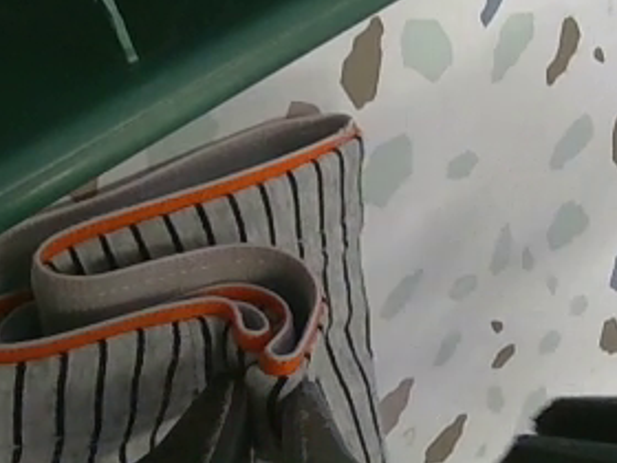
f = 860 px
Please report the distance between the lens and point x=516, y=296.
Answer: 10.2 in.
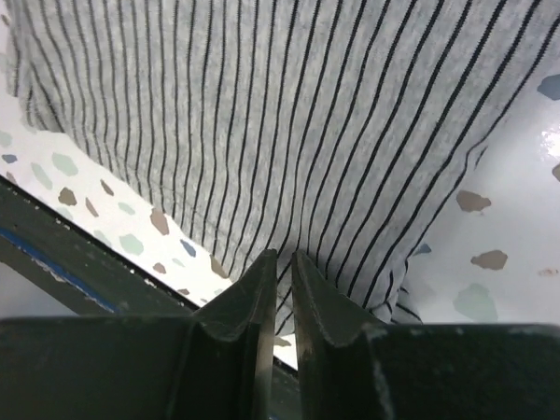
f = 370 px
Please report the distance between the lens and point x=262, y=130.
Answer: 5.4 in.
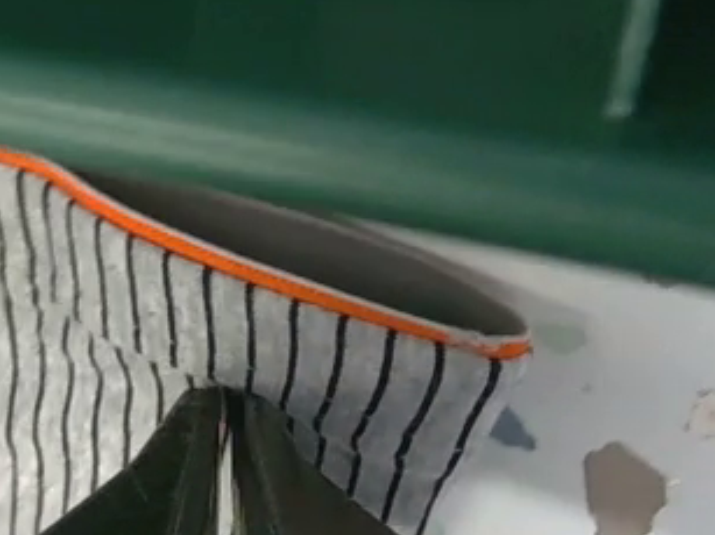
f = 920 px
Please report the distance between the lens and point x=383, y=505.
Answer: 6.2 in.
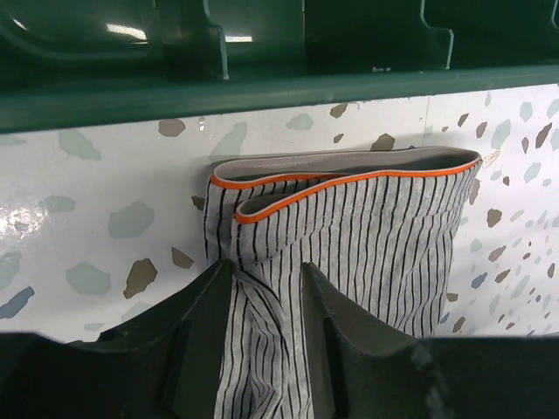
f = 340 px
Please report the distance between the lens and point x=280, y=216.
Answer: 5.8 in.
